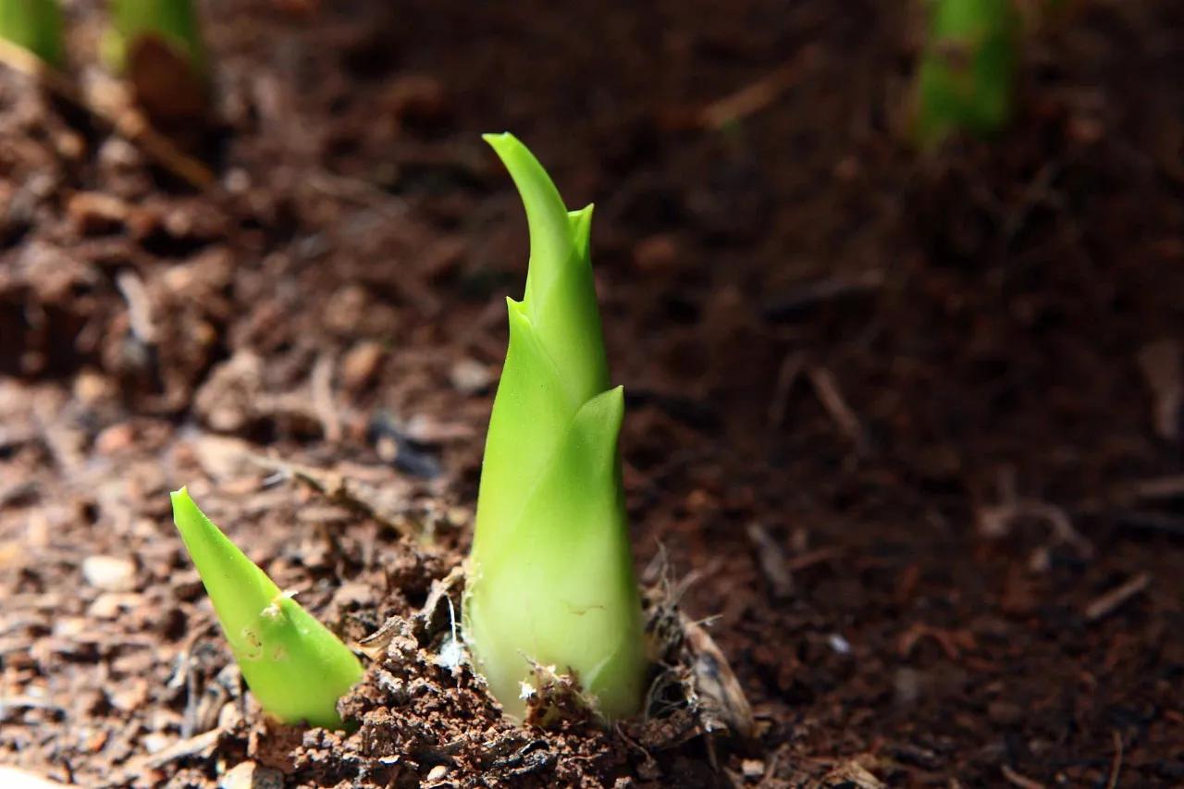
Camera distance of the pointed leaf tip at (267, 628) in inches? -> Roughly 11.6 inches.
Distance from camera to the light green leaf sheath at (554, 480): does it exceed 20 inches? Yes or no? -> No.
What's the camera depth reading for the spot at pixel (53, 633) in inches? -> Roughly 14.0 inches.
